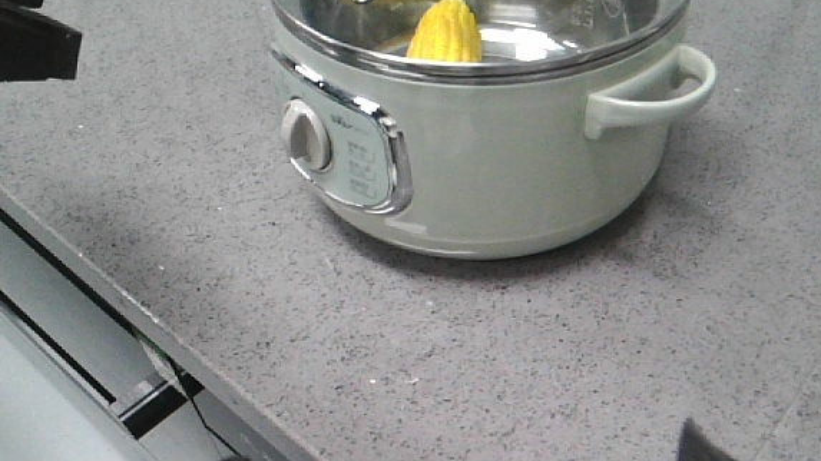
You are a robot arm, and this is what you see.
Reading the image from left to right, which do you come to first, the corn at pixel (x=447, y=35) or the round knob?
the round knob

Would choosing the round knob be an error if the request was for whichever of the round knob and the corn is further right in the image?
yes

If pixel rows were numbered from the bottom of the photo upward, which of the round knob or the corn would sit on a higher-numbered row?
the corn

